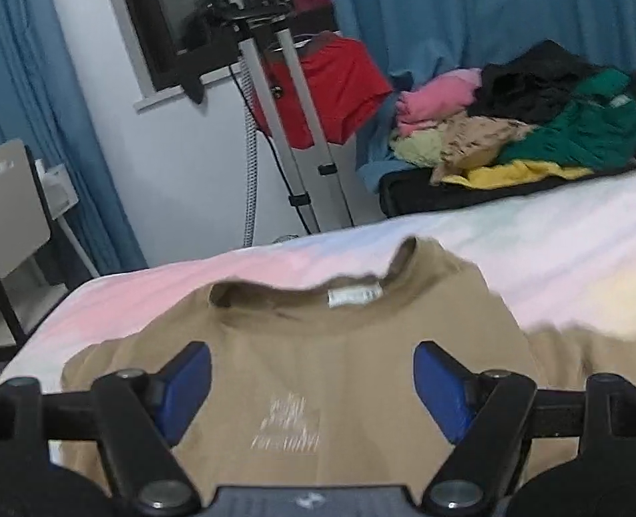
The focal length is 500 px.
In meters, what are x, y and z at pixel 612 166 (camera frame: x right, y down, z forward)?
(0.654, -0.195, 0.943)

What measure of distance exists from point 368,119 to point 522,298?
0.929m

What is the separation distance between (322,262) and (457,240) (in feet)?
0.539

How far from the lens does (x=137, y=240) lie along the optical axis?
1946 millimetres

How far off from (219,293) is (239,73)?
1.232m

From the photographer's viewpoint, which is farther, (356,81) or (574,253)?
(356,81)

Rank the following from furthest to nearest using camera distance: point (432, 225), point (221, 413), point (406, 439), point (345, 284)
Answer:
point (432, 225) → point (345, 284) → point (221, 413) → point (406, 439)

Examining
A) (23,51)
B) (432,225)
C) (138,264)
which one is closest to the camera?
(432,225)

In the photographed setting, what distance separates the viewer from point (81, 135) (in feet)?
5.581

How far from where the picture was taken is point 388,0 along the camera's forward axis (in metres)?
1.318

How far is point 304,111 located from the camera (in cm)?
123.9

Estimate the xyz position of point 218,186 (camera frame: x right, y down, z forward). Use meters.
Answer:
(-0.365, -0.265, 1.782)

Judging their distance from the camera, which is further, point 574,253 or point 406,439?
point 574,253

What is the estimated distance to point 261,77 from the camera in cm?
103.4

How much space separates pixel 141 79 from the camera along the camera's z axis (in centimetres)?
167.1

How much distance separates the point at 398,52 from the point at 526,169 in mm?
592

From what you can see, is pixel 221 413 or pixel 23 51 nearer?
pixel 221 413

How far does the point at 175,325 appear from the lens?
0.496 metres

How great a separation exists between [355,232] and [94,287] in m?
0.401

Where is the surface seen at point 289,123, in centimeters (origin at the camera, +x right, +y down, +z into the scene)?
(-7.7, -35.9, 128.9)

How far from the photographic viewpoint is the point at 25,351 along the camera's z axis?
0.611m

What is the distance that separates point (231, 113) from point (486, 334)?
1.475 m

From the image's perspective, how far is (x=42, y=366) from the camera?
55.6cm
